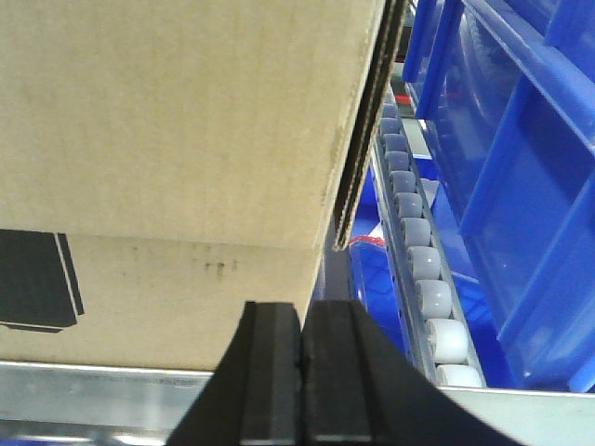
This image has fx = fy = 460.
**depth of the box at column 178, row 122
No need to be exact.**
16 centimeters or so.

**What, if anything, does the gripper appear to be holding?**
The gripper does not appear to be holding anything.

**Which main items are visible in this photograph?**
Tan cardboard packaging, a row of pale rollers in a metal track, blue panels, a metal rail and a dark gripper are visible.

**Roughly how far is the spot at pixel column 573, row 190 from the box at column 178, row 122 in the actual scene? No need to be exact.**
Somewhere around 22 centimeters.

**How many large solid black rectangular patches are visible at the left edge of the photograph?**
There is one such patch.

